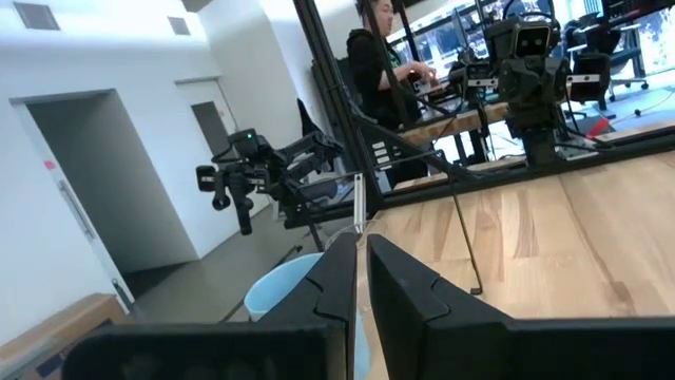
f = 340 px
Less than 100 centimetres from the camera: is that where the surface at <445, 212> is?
Yes

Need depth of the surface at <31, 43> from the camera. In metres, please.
2.864 metres

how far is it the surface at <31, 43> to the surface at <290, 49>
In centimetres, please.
260.1 centimetres

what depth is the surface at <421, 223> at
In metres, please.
0.671 metres

